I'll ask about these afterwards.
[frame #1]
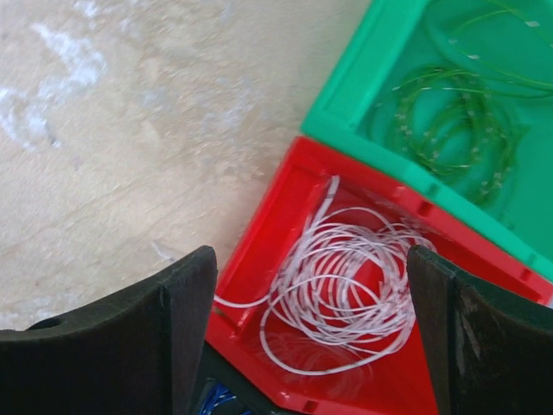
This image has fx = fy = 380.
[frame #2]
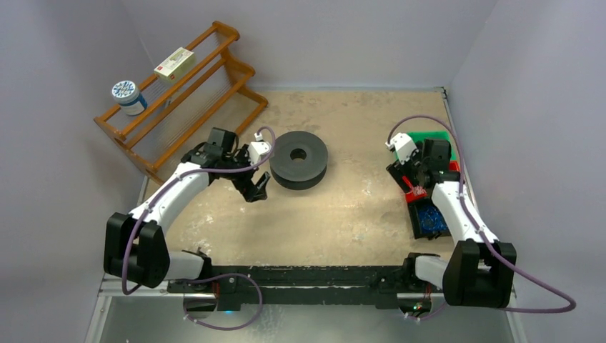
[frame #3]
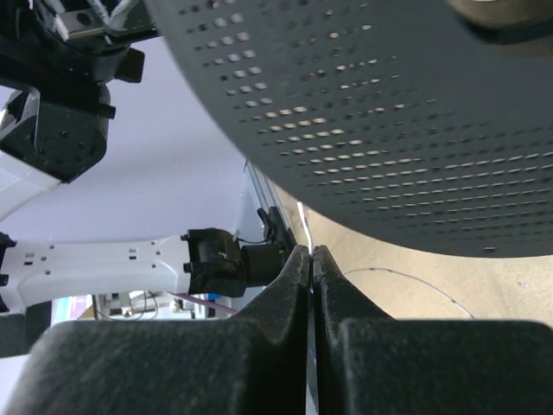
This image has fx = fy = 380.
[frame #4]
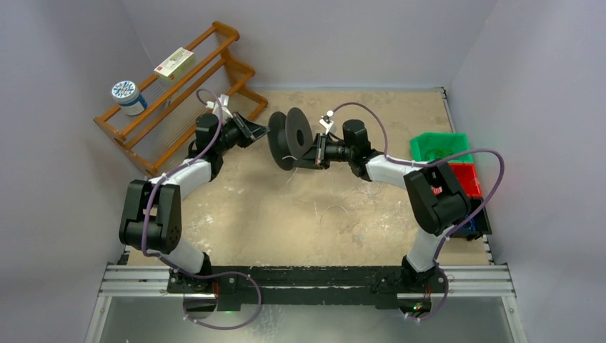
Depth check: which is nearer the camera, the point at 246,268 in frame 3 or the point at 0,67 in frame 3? Between the point at 0,67 in frame 3 and the point at 246,268 in frame 3, the nearer to the camera turns out to be the point at 0,67 in frame 3.
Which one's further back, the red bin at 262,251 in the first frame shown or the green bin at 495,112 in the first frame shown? When the red bin at 262,251 in the first frame shown and the green bin at 495,112 in the first frame shown are compared by camera distance, the farther is the green bin.
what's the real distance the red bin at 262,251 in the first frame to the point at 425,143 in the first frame The point at 425,143 in the first frame lies at a distance from the red bin at 262,251 in the first frame of about 13.8 centimetres.
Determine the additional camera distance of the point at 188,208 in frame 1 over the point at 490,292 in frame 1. Taking the point at 490,292 in frame 1 as the reference, the point at 188,208 in frame 1 is farther away by 13.3 centimetres.
